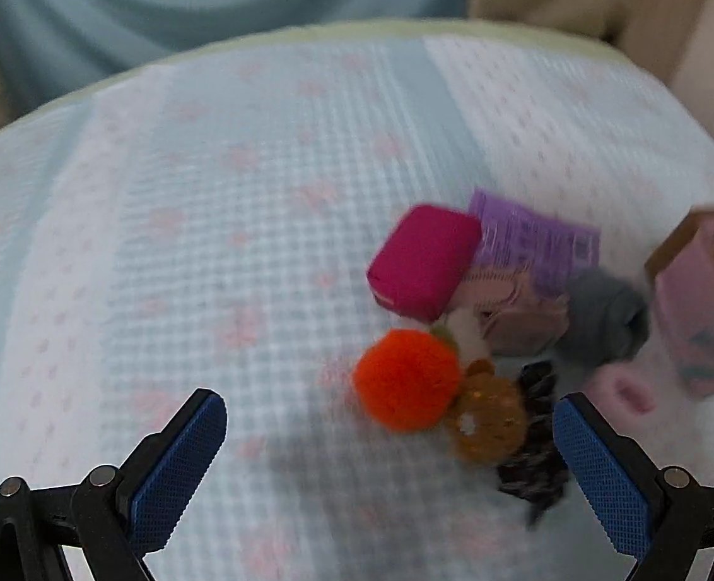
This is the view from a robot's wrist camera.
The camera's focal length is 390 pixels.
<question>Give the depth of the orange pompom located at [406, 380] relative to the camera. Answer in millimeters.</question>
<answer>273</answer>
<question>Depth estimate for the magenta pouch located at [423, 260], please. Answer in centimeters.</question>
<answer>36</answer>
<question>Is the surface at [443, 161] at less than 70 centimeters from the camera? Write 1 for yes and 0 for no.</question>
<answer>1</answer>
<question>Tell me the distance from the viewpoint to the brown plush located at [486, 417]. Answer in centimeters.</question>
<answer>27</answer>
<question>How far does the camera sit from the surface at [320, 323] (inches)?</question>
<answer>15</answer>
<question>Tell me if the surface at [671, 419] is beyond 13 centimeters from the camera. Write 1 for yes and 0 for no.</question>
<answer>1</answer>
